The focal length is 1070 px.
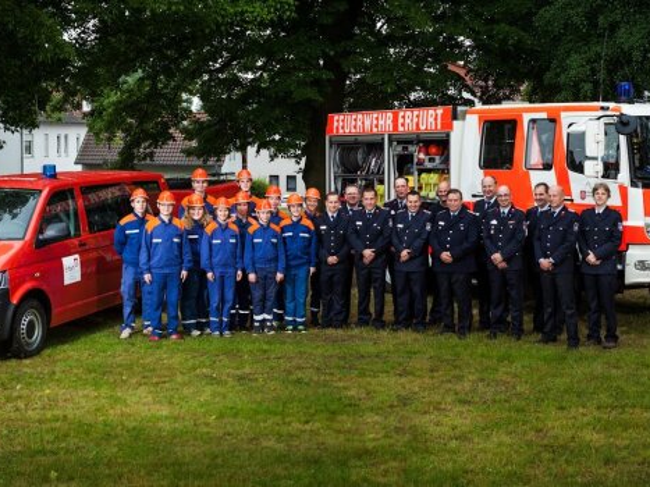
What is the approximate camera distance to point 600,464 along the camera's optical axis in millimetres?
7241

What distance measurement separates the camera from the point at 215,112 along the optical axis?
969 inches

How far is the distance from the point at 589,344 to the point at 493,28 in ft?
43.2

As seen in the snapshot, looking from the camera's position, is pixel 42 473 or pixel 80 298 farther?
pixel 80 298

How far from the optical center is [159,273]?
12.1 meters

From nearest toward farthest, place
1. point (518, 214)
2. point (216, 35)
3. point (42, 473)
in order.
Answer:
1. point (42, 473)
2. point (518, 214)
3. point (216, 35)

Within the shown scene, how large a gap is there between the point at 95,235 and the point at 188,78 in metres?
12.5

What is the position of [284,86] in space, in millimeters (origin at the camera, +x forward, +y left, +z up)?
(22711, 856, 3318)

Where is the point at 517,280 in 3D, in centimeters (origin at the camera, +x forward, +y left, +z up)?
(1201, -215, -41)

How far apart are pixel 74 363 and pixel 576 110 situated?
660 centimetres

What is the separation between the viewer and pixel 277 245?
12659 mm

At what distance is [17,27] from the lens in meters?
17.7

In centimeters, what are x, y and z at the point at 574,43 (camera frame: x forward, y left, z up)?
(2233, -518, 415)

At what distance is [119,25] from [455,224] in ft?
36.5

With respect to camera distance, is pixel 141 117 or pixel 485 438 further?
pixel 141 117

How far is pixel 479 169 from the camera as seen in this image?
14208 mm

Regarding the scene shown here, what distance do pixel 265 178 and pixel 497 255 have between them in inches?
1873

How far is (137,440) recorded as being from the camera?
7905 millimetres

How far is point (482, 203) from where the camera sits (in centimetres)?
1249

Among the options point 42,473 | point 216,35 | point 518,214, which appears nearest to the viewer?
point 42,473

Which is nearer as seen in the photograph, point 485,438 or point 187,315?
point 485,438

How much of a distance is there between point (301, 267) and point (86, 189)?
2722 millimetres

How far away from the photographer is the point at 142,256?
39.7 feet
